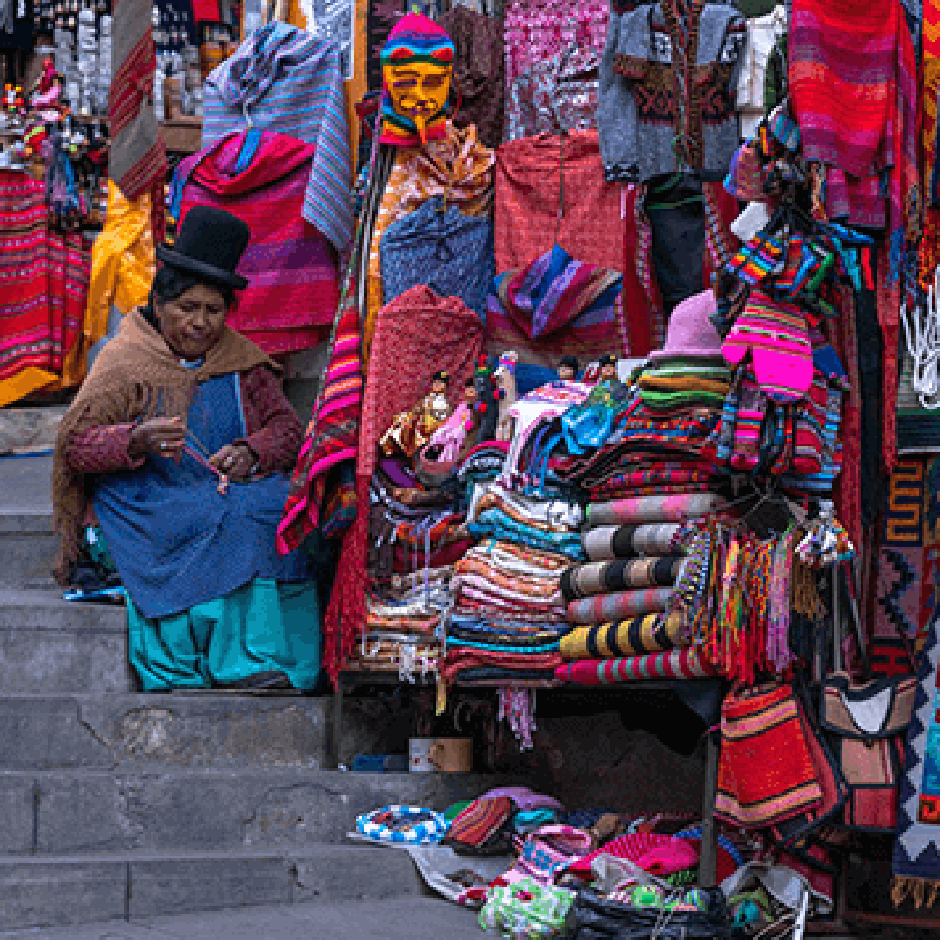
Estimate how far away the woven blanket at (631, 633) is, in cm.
658.6
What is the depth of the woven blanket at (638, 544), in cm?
674.6
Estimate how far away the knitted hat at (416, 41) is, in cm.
787.1
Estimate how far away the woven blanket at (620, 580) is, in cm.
670.7
